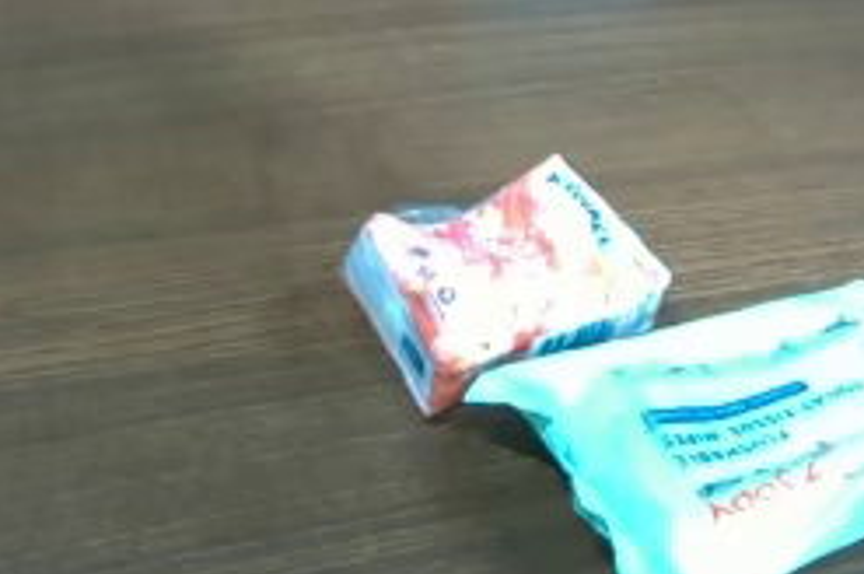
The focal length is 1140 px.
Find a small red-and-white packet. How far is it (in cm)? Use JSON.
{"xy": [505, 278], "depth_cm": 28.7}
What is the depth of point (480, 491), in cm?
27.9
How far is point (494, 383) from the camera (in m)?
0.27
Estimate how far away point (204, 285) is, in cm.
31.8
